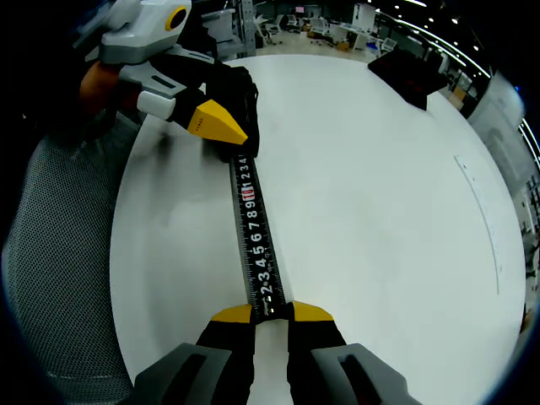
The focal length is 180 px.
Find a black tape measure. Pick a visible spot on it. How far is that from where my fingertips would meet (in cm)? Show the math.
Where the fingertips would meet: pixel (277, 295), depth ≈ 12.5 cm
Black tape measure: pixel (261, 272), depth ≈ 11.4 cm
Ahead = object depth - fingertip depth = 11.4 - 12.5 = -1.1 cm
Right of the fingertips ≈ -1.1 cm
Down from the fingertips ≈ -2.3 cm
Total distance = √(ahead² + right² + down²) = √((-1.1)² + (-1.1)² + (-2.3)²) = 2.8 cm
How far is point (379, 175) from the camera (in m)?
0.164
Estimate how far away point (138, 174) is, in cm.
18.3
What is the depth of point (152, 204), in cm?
15.9
